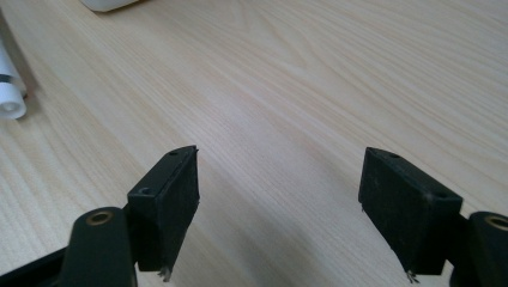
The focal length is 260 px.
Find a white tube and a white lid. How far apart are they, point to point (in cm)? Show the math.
White tube: pixel (13, 89), depth ≈ 14.5 cm
White lid: pixel (13, 108), depth ≈ 14.2 cm
Offset across the image ≈ 1.1 cm
Depth offset = 14.5 − 14.2 = 0.3 cm
Total distance = √(offset across the image² + depth offset²) = √(1.1² + 0.3²) = 1.1 cm
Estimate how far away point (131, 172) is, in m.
0.142
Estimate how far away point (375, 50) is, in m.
0.211
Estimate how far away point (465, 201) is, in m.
0.151
